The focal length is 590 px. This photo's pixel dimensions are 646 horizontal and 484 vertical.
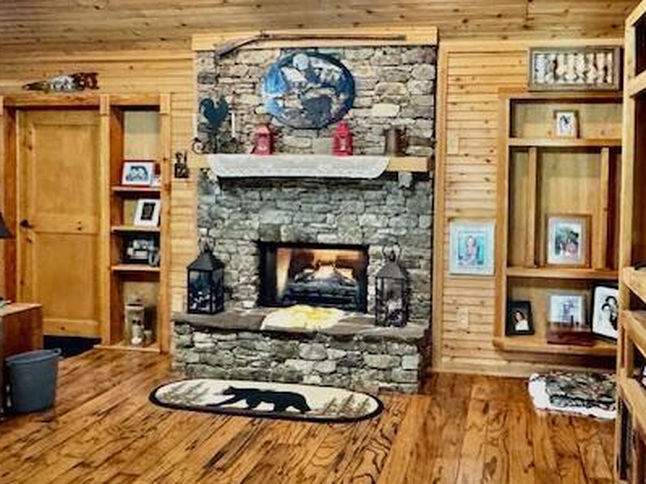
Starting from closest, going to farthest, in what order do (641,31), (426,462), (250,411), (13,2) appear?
(641,31)
(426,462)
(250,411)
(13,2)

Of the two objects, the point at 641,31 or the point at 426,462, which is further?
the point at 426,462

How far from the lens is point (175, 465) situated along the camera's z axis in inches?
133

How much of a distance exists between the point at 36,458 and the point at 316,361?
1837mm

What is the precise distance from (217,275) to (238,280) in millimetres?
212

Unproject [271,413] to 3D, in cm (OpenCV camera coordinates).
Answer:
(-32, 111, 399)

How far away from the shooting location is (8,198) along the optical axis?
19.4 ft

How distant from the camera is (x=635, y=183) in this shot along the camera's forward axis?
2558 millimetres

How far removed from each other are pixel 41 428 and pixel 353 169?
2.64 meters

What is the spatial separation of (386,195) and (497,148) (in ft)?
3.13

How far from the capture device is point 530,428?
12.2ft

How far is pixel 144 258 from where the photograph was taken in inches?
223

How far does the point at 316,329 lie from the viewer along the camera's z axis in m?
4.46

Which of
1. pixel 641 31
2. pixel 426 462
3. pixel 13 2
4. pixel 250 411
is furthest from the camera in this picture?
pixel 13 2

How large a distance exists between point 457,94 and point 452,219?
100cm

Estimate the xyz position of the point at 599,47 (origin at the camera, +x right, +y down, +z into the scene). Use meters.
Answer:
(2.08, -1.46, 4.15)

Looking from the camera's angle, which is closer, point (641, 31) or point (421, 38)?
point (641, 31)

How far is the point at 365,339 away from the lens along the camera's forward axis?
4374 mm

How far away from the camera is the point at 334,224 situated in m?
4.84

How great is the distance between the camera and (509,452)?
340 cm

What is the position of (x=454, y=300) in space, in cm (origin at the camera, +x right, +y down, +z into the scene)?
(107, 47, 473)

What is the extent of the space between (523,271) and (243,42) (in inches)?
115

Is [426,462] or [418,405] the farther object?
[418,405]
